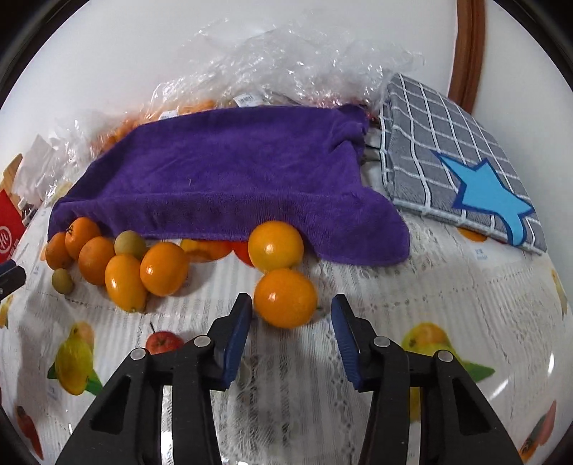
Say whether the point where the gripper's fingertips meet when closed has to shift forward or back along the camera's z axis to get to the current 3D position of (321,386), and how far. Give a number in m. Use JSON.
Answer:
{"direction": "back", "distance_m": 0.032}

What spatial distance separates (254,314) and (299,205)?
0.071 m

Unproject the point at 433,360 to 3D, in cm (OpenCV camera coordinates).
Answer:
(5.6, 4.6, 6.4)

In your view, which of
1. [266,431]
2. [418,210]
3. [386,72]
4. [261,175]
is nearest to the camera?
[266,431]

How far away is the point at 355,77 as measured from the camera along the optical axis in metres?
0.247

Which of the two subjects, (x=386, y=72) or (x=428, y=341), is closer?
(x=428, y=341)

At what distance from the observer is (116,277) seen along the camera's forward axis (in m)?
0.109

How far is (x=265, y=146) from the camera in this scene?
0.245 meters

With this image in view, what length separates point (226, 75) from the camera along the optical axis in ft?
1.021

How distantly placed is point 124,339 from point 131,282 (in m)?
0.042

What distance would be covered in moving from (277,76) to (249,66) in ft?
0.208

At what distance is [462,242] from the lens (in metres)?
0.154

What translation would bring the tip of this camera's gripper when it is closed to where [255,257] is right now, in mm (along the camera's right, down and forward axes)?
(-22, -28, 1)

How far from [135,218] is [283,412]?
17.3 centimetres

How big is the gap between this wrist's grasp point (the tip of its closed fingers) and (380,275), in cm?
6.2

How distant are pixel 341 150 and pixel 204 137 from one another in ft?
0.670

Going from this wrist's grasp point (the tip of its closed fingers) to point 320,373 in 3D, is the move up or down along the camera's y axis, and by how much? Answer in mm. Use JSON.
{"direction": "down", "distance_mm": 33}

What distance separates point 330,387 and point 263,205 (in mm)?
114

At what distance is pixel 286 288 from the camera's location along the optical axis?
107mm

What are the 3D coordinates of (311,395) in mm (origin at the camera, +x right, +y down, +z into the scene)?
(11, 79, 94)

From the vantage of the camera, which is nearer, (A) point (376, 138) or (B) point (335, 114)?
(B) point (335, 114)

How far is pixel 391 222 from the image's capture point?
13.5cm

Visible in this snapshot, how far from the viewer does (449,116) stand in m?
0.242

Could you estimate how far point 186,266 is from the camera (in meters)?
0.130

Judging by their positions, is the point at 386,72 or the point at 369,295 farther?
the point at 386,72

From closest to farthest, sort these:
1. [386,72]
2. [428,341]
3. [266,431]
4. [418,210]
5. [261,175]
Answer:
[266,431] → [428,341] → [418,210] → [261,175] → [386,72]

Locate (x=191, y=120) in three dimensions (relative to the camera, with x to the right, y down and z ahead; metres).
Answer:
(-0.151, -0.188, 0.273)
